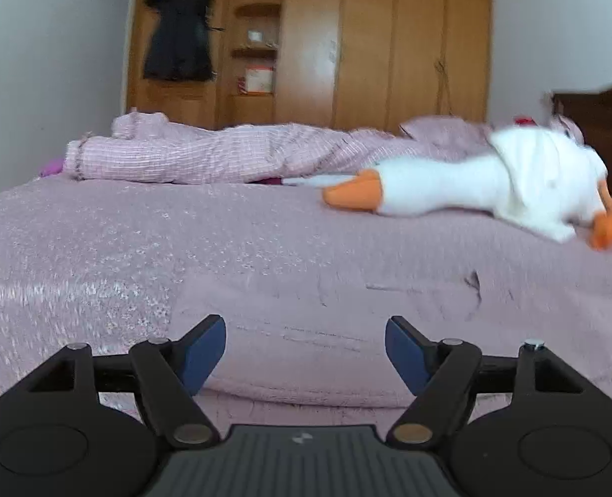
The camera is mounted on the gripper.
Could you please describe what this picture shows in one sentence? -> A two-fingered gripper faces a bed with a pinkish cover, on which lie a flat pink garment, a bunched-up checked blanket and a long plush bird, with wooden cupboards behind.
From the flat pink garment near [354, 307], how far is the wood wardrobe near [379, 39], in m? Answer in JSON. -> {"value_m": 2.65}
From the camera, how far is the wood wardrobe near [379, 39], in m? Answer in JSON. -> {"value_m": 2.42}
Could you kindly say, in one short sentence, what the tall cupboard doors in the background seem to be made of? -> They seem to be made of wood.
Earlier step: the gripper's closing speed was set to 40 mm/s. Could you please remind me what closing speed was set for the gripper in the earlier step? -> 40 mm/s
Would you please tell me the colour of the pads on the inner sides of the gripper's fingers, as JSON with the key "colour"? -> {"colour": "blue"}
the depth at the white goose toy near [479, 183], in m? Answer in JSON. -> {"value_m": 0.80}
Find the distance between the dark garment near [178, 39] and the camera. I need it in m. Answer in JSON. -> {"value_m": 2.72}
